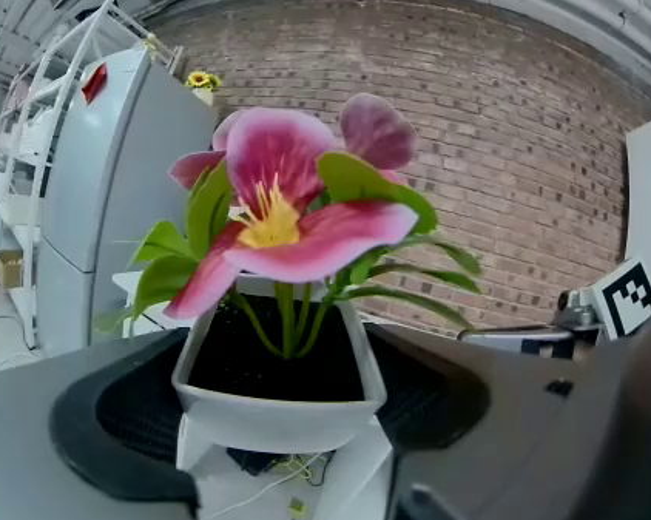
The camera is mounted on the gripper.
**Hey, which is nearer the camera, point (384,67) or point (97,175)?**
Point (97,175)

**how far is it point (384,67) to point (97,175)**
Around 131.7cm

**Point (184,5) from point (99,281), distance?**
Around 225.3cm

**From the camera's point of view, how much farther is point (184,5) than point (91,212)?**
Around 44.0cm

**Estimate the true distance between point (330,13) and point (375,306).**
Around 157.3cm

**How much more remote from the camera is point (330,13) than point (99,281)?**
Around 25.7cm

